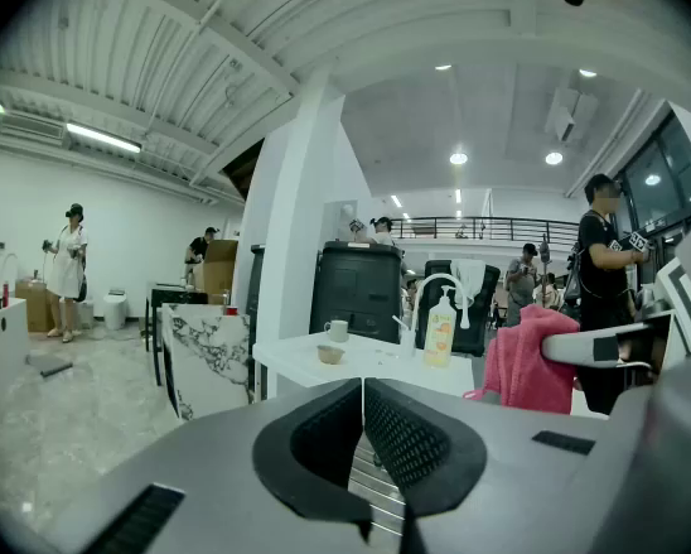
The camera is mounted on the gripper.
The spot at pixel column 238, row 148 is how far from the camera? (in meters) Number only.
2.225

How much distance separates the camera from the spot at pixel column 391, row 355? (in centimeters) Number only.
76.5

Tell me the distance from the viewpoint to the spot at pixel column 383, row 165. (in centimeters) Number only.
535.4

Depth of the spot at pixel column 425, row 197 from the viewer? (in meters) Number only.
5.806

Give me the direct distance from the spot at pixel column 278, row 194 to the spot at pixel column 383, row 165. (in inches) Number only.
210.7

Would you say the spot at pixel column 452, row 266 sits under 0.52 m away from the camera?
no

